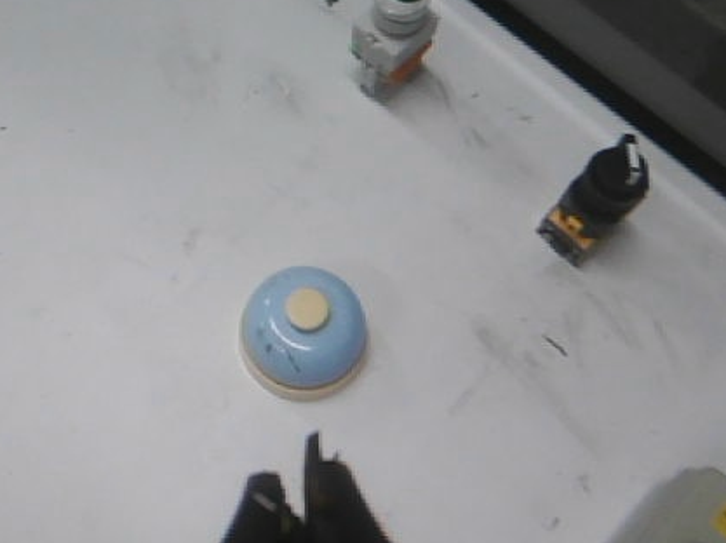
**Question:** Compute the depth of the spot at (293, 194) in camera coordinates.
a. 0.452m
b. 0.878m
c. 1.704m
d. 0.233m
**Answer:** a

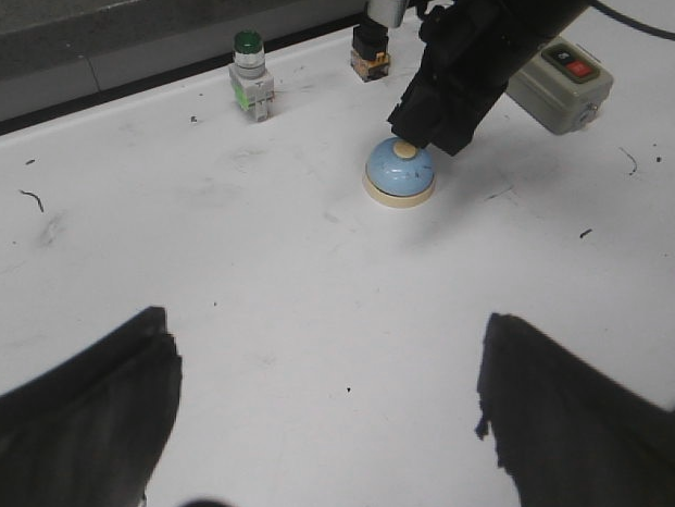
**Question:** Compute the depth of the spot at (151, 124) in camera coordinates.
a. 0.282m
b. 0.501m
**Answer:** b

